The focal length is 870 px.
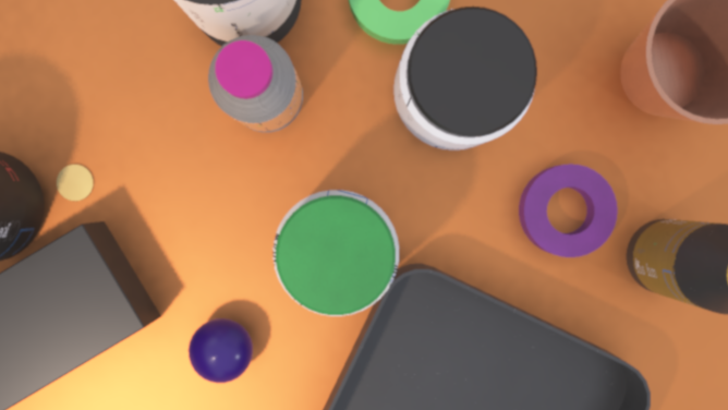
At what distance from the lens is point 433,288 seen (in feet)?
1.96

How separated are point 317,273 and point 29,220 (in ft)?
0.68

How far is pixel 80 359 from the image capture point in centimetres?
54.6

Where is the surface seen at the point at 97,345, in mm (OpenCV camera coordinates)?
(-169, 89, 546)

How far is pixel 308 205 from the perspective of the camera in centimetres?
49.1

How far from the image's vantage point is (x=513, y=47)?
0.50 meters

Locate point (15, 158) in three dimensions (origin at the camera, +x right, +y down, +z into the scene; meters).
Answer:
(-0.236, -0.031, 0.584)

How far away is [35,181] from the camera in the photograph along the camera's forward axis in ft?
1.91

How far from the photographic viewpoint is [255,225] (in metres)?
0.60

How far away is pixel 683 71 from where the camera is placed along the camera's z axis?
596 mm

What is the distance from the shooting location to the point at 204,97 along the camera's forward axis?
0.59 meters

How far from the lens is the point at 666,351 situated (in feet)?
1.98

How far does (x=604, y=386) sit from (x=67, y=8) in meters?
0.45

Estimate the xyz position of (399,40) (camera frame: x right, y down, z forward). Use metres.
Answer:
(0.024, -0.110, 0.583)
